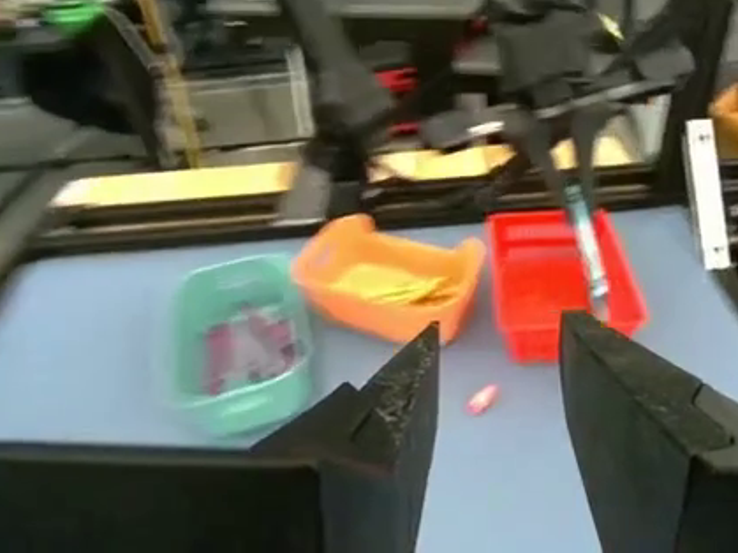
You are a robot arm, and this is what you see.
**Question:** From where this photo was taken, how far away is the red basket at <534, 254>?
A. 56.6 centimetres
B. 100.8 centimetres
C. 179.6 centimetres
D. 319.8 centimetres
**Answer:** A.

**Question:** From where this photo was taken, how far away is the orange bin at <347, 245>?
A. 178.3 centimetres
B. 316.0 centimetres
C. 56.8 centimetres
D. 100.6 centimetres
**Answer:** C.

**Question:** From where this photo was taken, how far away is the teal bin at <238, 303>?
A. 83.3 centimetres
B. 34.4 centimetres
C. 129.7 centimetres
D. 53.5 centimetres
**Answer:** D.

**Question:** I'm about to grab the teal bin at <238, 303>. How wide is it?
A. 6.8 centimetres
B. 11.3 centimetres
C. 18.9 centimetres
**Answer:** B.

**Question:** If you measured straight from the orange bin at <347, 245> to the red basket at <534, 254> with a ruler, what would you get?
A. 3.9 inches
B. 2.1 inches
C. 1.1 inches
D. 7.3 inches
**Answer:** D.

